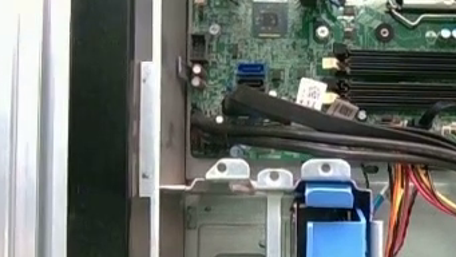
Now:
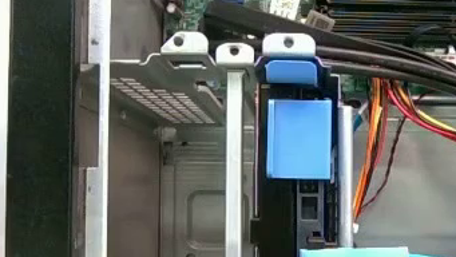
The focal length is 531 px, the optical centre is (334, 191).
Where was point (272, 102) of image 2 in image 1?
[310, 225]
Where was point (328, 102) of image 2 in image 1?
[362, 222]
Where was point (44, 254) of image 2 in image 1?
out of view
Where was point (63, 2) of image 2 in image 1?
[118, 144]
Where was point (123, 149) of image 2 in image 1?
hidden
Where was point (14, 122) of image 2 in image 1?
out of view
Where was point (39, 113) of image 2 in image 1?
[96, 249]
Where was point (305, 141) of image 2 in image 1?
out of view
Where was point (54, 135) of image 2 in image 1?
out of view
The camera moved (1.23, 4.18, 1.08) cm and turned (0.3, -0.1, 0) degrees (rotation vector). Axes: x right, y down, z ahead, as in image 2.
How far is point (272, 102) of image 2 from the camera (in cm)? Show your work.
Same point in image 1: (310, 225)
Lens distortion: small
With the camera's turn undone = (310, 225) rotated by (-0.3, 0.1, 0) degrees = (311, 228)
Parallax in y = 228 − 102 = 126 px
Pixels from centre = 228 − 191 = 37 px
Depth = (focal length × move down − pixels from centre × move ahead) ÷ parallax = (531 × 4.18 − 37 × 1.08) ÷ 126 = (2219.58 − 39.96) ÷ 126 = 2179.62 ÷ 126 = 17.3 cm
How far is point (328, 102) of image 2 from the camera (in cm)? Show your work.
Same point in image 1: (362, 222)
Lens distortion: small
With the camera's turn undone = (362, 222) rotated by (-0.3, 0.1, 0) degrees = (363, 225)
Parallax in y = 225 − 102 = 123 px
Pixels from centre = 225 − 191 = 34 px
Depth = (focal length × move down − pixels from centre × move ahead) ÷ parallax = (531 × 4.18 − 34 × 1.08) ÷ 123 = (2219.58 − 36.72) ÷ 123 = 2182.86 ÷ 123 = 17.7 cm
